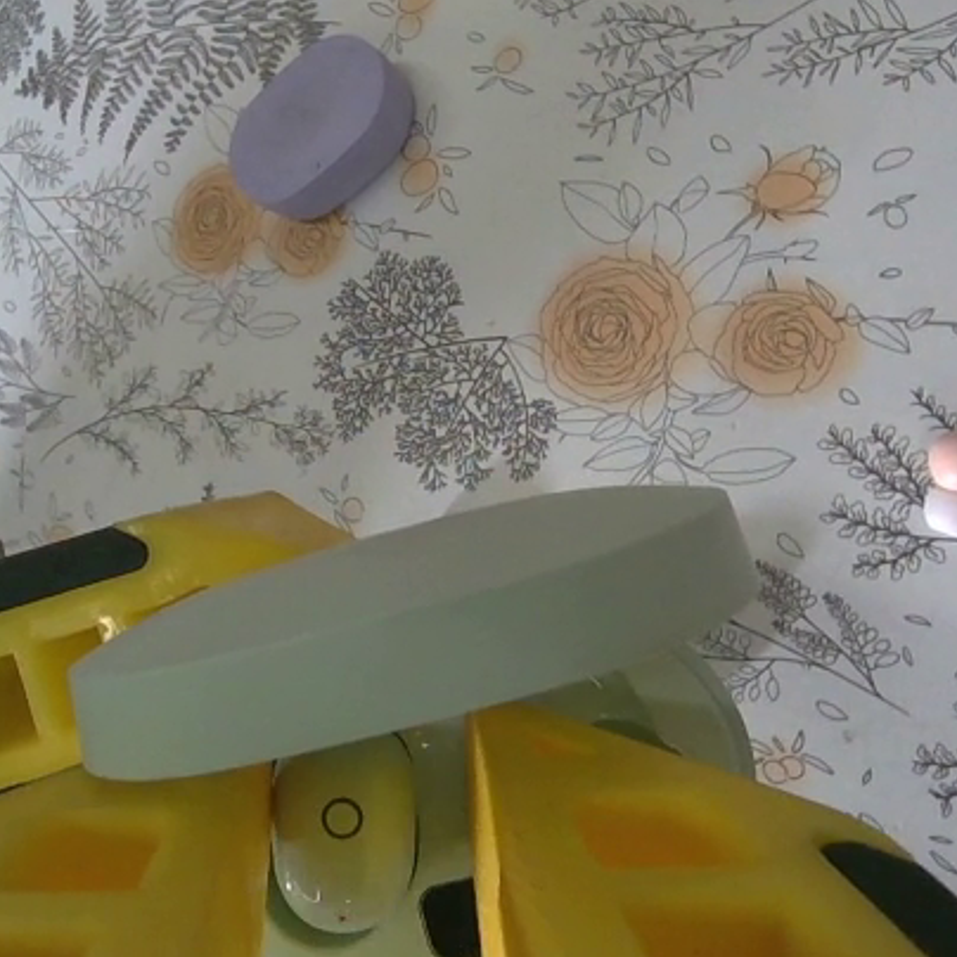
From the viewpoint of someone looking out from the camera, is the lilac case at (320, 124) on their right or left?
left
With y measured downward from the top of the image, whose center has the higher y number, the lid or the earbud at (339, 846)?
the earbud
